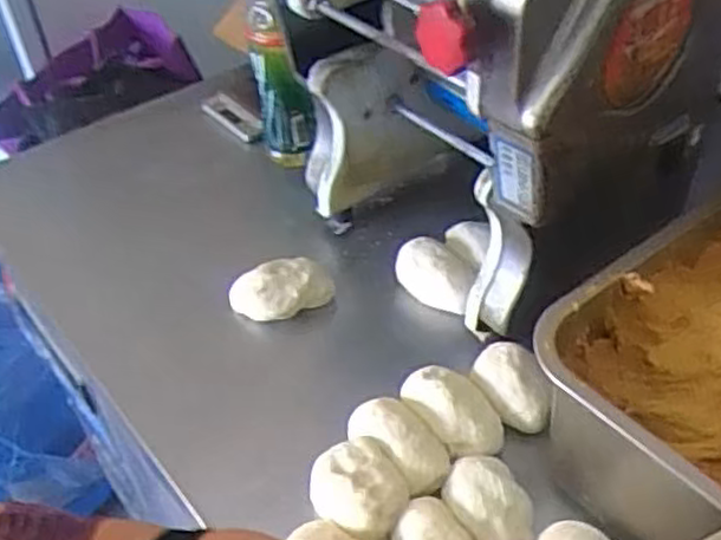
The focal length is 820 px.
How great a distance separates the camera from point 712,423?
1.812ft

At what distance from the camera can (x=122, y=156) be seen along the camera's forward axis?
1022mm

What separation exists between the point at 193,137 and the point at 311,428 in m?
0.368

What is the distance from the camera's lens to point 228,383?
0.992m

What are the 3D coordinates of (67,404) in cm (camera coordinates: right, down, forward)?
(-43.5, 20.2, 123.8)

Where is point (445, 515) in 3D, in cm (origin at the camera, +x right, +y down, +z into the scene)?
(6.0, 17.4, 57.2)

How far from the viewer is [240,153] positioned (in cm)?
95.4

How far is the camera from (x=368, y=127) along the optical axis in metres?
0.803

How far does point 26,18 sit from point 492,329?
1.026 m

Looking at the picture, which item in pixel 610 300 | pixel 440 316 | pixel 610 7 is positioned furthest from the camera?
pixel 440 316

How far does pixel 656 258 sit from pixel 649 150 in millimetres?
127

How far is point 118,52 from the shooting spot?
1.317 m

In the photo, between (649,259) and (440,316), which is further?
(440,316)

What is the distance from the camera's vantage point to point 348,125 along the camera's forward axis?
801 millimetres

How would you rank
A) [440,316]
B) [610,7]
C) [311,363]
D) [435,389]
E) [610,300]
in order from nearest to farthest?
[610,7] → [610,300] → [435,389] → [440,316] → [311,363]

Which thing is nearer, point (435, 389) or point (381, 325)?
point (435, 389)

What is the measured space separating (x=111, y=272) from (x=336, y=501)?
585 millimetres

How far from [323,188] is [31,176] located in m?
0.471

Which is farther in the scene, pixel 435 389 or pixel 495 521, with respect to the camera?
pixel 435 389

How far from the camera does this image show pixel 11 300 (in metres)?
1.265

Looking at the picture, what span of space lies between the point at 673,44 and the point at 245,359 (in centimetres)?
58.2

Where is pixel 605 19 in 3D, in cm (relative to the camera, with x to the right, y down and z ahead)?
(15.7, -15.9, 52.6)

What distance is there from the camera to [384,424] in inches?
24.74
